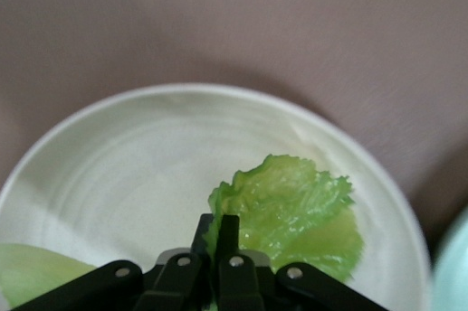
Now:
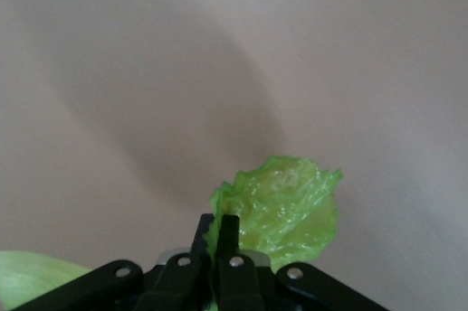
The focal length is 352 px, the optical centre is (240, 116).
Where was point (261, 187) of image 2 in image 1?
moved
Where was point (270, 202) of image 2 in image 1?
moved
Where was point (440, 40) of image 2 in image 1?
out of view
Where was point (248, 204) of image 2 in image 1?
moved
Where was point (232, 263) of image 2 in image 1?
on the gripper
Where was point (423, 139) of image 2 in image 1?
out of view
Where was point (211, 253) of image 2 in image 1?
on the gripper
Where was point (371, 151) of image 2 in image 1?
out of view
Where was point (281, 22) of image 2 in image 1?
out of view
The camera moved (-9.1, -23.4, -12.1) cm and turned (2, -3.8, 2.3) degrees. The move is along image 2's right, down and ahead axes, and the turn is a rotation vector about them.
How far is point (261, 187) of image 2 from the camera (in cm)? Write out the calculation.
In image 1: it moved, so can't triangulate
Depth ≈ 16.7 cm
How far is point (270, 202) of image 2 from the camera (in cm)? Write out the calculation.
In image 1: it moved, so can't triangulate
Depth ≈ 16.5 cm
